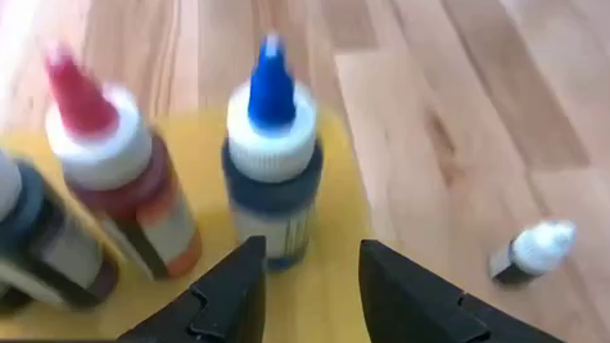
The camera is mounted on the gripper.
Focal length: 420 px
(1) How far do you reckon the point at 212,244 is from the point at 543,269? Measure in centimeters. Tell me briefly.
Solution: I'd say 14.8 cm.
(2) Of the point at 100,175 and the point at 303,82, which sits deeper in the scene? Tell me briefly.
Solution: The point at 303,82 is further.
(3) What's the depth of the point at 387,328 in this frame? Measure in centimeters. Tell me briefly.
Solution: 8.8 cm.
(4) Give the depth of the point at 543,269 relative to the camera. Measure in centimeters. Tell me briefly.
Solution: Approximately 17.7 cm.
